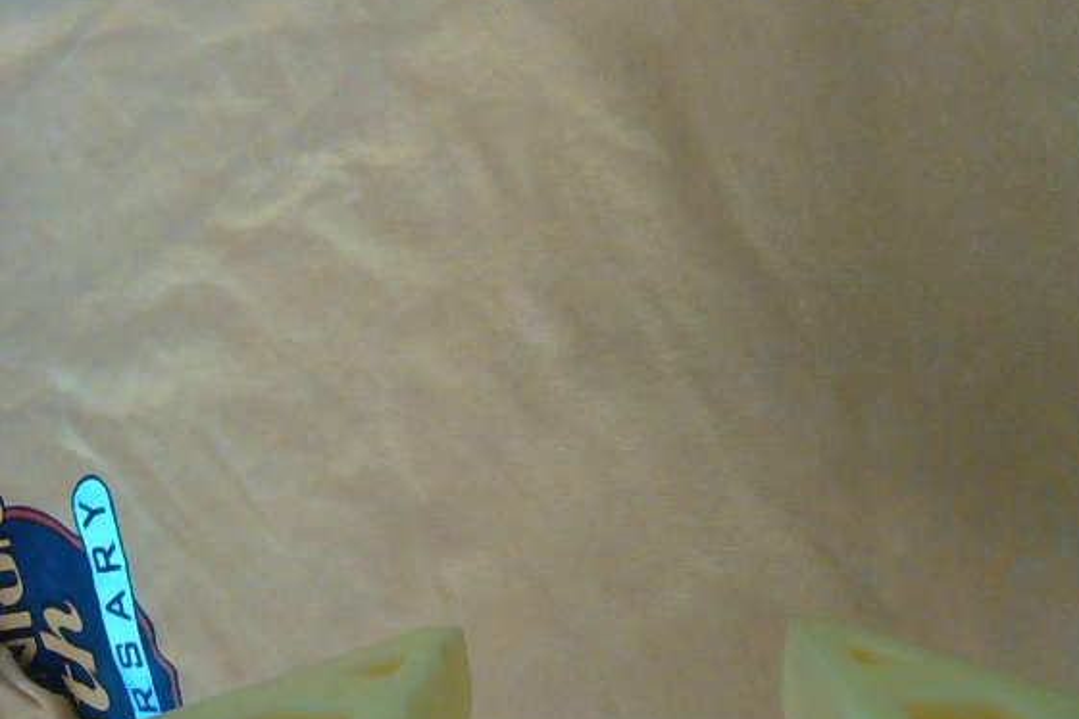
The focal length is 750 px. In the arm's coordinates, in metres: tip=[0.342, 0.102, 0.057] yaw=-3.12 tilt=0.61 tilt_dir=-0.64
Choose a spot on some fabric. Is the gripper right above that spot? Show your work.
Fabric: pixel (612, 295)
Going straight down, the gripper lands at: (742, 559)
Gap right in the image ≈ -0.023 m
Gap up in the image ≈ 0.047 m
Image right, in the arm's axes = (cos(yaw), sin(yaw)) = (cos(-3.12), sin(-3.12)) = (-1.000, -0.022)
Image up, in the arm's axes = (-sin(yaw), cos(yaw)) = (0.022, -1.000)
Move = gap right × image right + gap up × image up = -0.023 × (-1.000, -0.022) + 0.047 × (0.022, -1.000) = (0.024, -0.046) m
Target = tip + move = (0.342, 0.102) + (0.024, -0.046) = (0.366, 0.056) m
Distance to move = √(0.024² + (-0.046)²) = 0.052 m
Lined up (within 0.02 m)? 0.052 ≥ 0.02, so no
